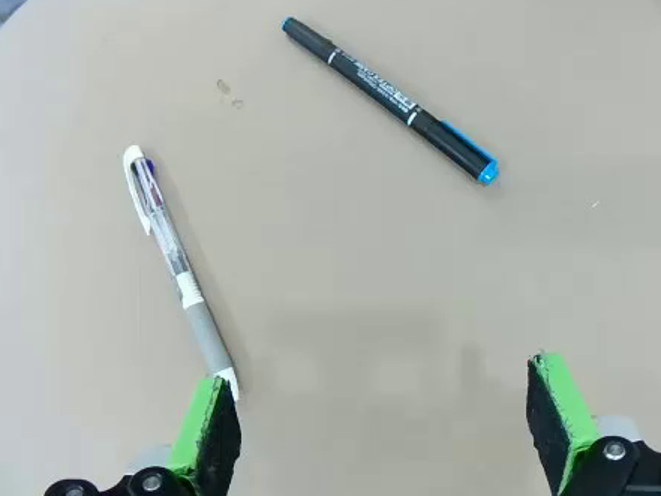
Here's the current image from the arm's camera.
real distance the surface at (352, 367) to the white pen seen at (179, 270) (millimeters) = 98
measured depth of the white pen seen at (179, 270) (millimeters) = 266
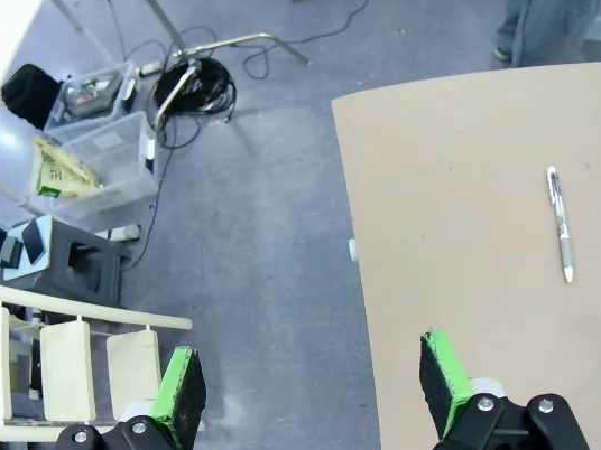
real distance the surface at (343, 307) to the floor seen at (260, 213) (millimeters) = 484
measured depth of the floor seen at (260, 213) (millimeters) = 1548
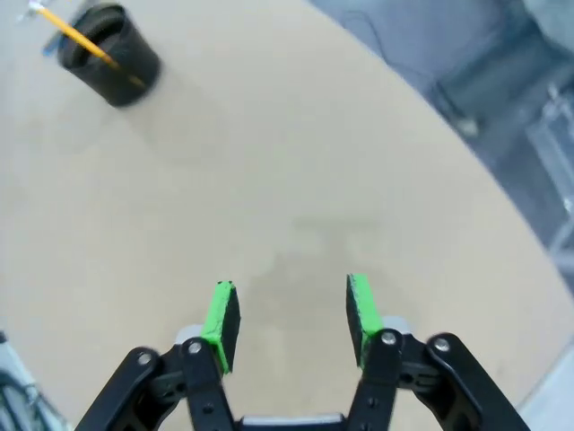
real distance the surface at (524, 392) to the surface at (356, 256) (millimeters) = 295
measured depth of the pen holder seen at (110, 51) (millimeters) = 230
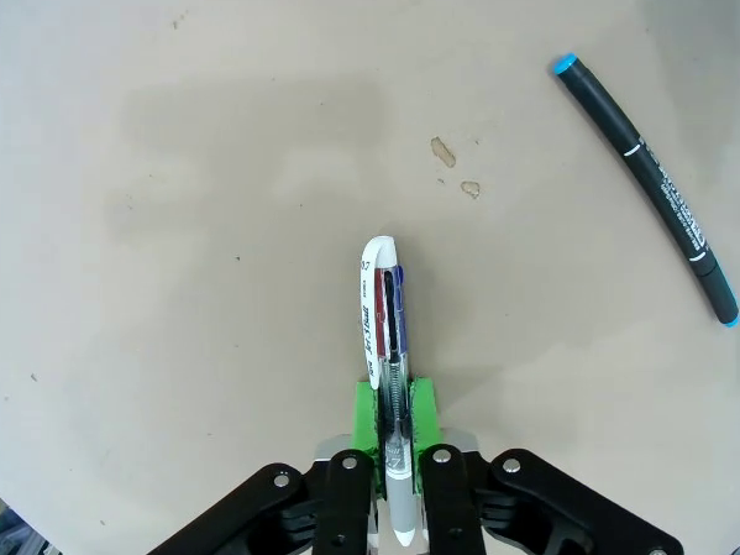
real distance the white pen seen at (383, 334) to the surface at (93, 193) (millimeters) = 108
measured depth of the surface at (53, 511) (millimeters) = 188
